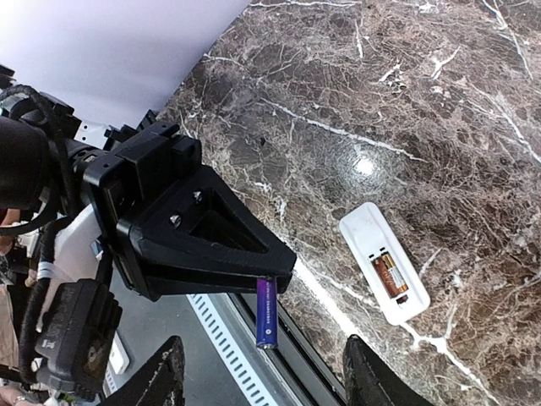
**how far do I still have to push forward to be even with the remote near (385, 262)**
About 6.3 in

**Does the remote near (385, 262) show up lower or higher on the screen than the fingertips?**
Higher

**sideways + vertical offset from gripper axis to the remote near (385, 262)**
4.9 in to the right, then 3.3 in down

